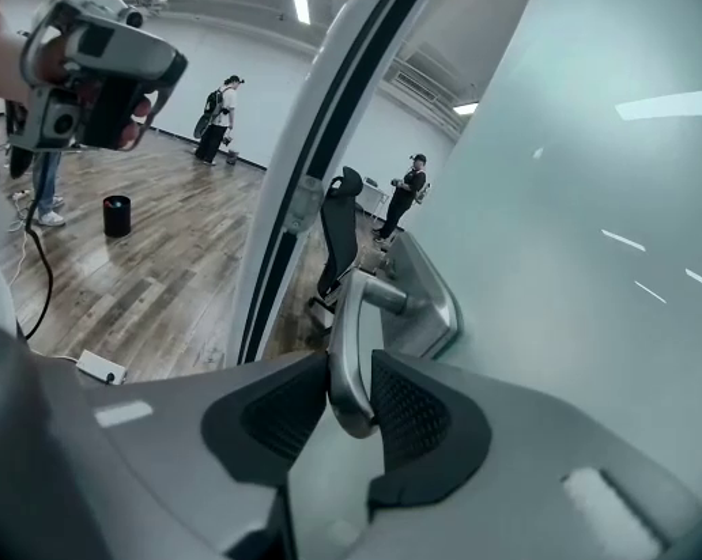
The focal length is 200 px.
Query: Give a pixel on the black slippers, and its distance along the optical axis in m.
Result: Black slippers not visible
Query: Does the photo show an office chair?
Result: Yes
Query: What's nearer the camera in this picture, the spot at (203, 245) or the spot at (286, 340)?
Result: spot at (286, 340)
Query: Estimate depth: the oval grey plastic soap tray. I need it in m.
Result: Not in this picture
